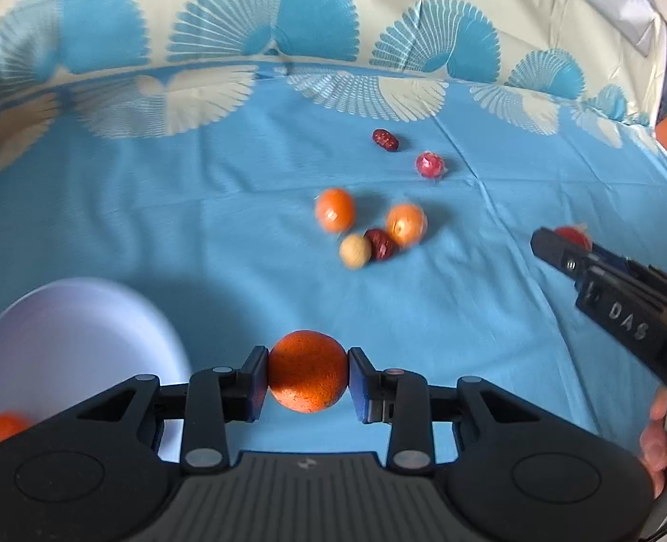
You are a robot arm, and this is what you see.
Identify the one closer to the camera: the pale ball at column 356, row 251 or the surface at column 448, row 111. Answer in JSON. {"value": "pale ball at column 356, row 251"}
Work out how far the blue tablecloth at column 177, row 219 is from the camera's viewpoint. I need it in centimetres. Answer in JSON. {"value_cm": 30.0}
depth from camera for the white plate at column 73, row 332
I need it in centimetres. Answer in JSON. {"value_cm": 21.4}
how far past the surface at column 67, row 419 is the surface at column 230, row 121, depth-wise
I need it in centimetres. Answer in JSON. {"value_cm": 32.2}
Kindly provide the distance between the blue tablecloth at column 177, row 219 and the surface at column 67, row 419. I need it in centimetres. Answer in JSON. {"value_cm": 26.8}
